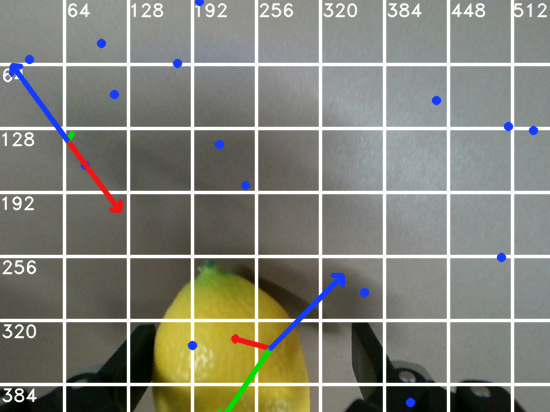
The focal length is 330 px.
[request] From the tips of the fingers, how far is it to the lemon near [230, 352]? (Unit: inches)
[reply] 2.1in.
